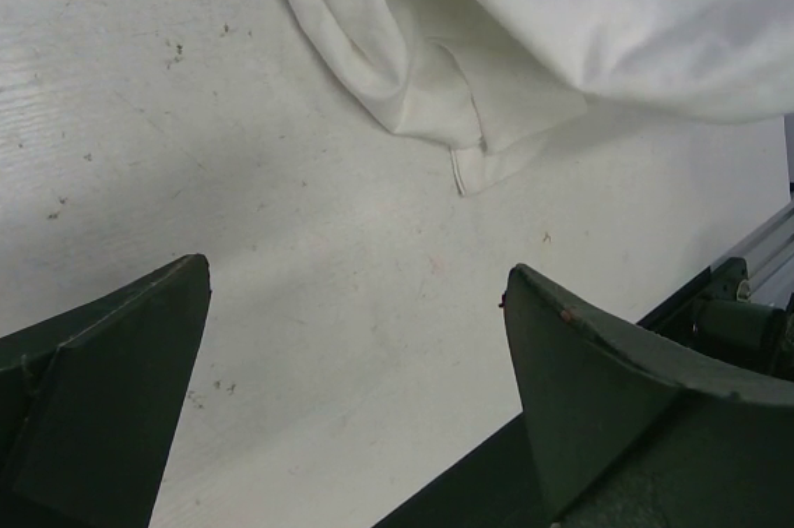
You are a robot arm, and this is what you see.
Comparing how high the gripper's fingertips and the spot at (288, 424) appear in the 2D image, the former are higher.
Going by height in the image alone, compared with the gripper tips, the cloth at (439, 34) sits higher.
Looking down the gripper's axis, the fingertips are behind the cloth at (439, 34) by 182 mm.
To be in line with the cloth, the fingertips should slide 38 mm right.
